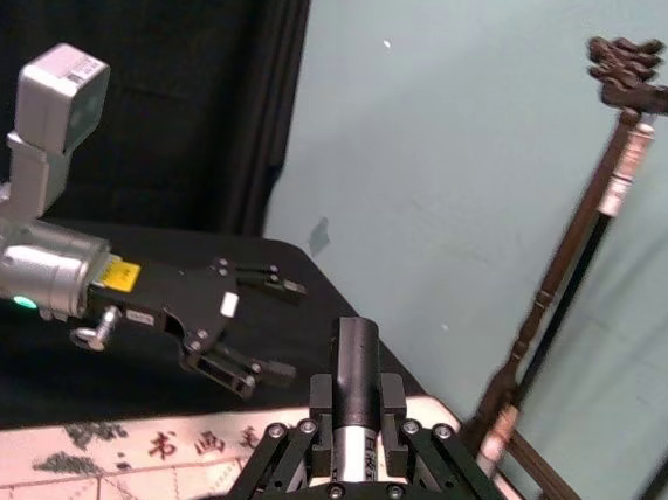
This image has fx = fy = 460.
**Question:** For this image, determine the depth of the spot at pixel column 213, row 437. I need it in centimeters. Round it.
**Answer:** Maybe 38 centimeters.

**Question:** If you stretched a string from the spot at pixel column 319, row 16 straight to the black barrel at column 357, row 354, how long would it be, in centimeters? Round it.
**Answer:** About 83 centimeters, straight-line.

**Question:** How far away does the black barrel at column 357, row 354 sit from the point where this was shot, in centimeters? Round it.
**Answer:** About 17 centimeters.

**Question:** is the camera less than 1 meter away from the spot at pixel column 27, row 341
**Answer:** Yes

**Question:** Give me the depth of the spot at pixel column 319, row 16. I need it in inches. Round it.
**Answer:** The spot at pixel column 319, row 16 sits about 33 inches away.

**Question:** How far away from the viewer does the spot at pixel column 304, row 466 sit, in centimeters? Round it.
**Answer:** About 14 centimeters.

